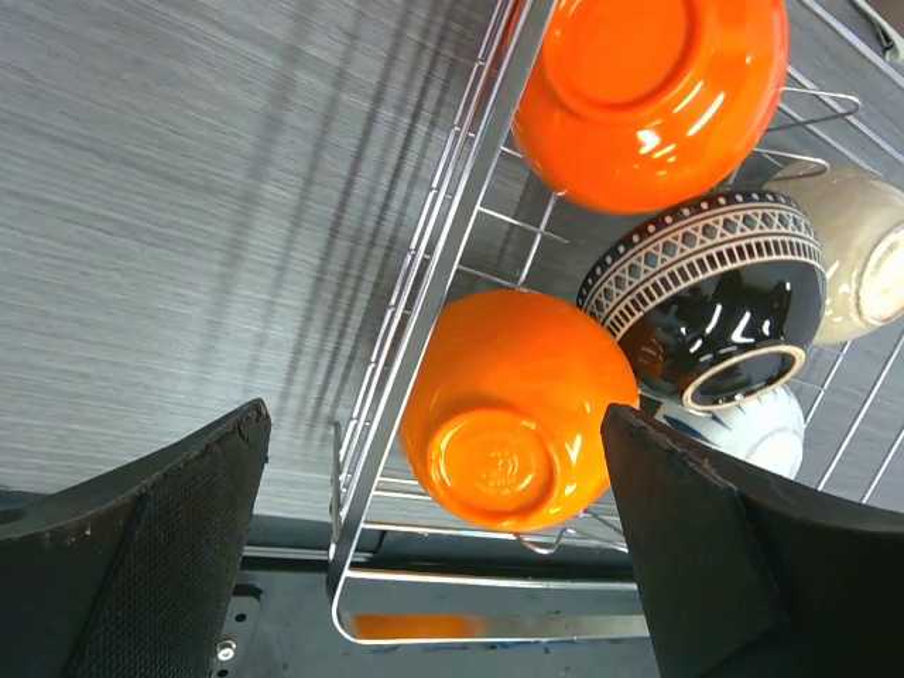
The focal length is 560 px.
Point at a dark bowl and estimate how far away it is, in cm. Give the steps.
Location: (708, 295)
Opposite edges: (621, 348), (820, 249)
Apparent size = √((820 − 621)² + (348 − 249)²) = 222 px
True size ≈ 9.0 cm
Distance = focal length × true size ÷ apparent size = 560 × 9.0 ÷ 222 = 22.7 cm
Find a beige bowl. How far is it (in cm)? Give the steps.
Location: (855, 212)
Opposite edges: (828, 171), (878, 327)
Apparent size = √((878 − 828)² + (327 − 171)²) = 164 px
True size ≈ 9.4 cm
Distance = focal length × true size ÷ apparent size = 560 × 9.4 ÷ 164 = 32.1 cm
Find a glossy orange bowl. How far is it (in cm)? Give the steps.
Location: (519, 380)
Opposite edges: (478, 524), (559, 301)
Apparent size = √((559 − 478)² + (524 − 301)²) = 237 px
True size ≈ 10.0 cm
Distance = focal length × true size ÷ apparent size = 560 × 10.0 ÷ 237 = 23.6 cm
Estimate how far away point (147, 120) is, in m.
0.23
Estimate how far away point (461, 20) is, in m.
0.26
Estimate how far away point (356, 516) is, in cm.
21.5
